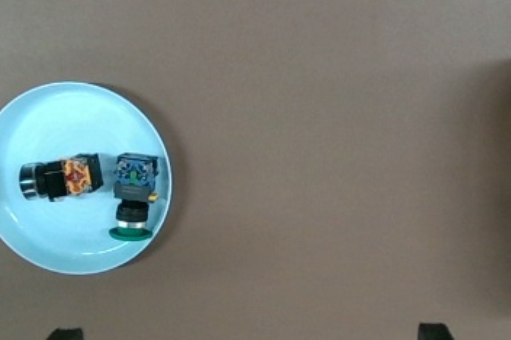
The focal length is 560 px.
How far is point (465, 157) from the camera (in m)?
0.54
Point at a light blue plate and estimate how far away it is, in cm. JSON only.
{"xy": [64, 118], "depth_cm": 53.5}
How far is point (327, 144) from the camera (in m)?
0.54
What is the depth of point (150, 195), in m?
0.52
